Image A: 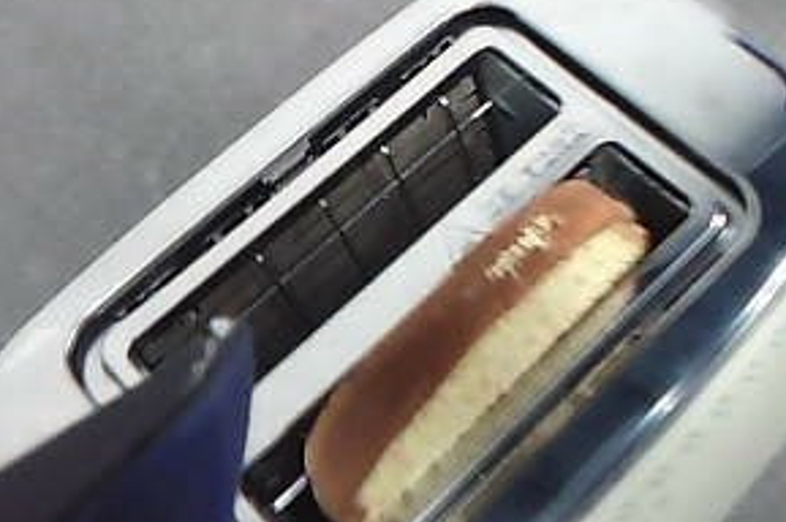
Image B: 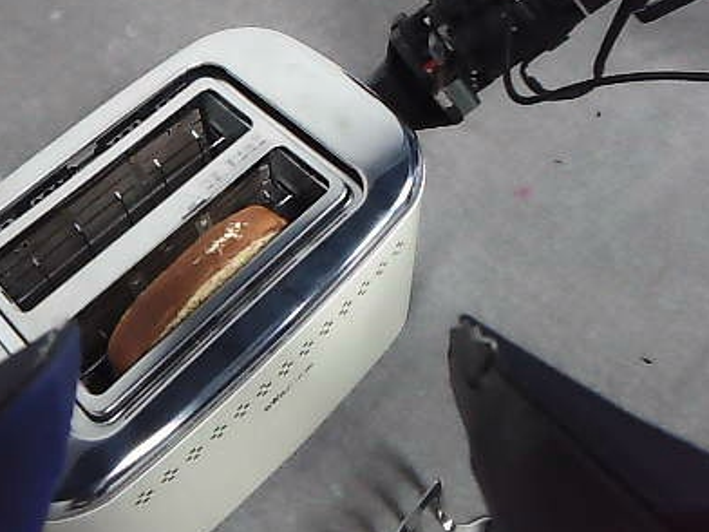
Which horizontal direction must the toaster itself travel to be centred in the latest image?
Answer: right
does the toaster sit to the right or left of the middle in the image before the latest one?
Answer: right
